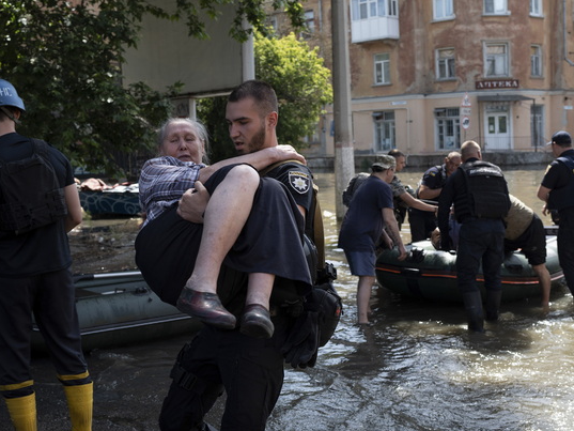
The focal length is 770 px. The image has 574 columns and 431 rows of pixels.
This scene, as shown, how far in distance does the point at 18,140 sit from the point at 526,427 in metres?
3.52

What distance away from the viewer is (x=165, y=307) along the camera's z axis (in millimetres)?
7191

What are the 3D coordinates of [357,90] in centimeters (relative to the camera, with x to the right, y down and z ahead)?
(427, -757, 4635)

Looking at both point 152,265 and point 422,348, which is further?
point 422,348

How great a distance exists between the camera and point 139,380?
602cm

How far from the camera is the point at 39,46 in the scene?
10.7 metres

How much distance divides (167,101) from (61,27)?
1812 millimetres

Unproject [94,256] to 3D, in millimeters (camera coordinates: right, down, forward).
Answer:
(-3339, 705, 13256)

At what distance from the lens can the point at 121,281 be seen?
26.4 feet

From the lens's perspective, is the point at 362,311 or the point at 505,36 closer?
the point at 362,311

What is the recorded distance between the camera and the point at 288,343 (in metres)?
3.00

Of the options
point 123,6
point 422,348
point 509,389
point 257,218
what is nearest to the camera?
point 257,218

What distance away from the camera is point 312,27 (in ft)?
159

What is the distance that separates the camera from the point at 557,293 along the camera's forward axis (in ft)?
31.8

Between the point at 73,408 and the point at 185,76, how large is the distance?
1153 centimetres

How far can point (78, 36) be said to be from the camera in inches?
418

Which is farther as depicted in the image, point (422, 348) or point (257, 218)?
point (422, 348)

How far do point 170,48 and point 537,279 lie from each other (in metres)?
9.25

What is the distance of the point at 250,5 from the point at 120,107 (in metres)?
3.29

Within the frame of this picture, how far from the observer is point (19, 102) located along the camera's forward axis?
409 centimetres

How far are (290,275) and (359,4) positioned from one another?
44374mm

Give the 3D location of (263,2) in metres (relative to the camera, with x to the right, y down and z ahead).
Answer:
(-0.40, -3.66, 13.15)

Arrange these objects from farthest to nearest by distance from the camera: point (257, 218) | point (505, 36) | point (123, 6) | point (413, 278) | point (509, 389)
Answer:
1. point (505, 36)
2. point (123, 6)
3. point (413, 278)
4. point (509, 389)
5. point (257, 218)
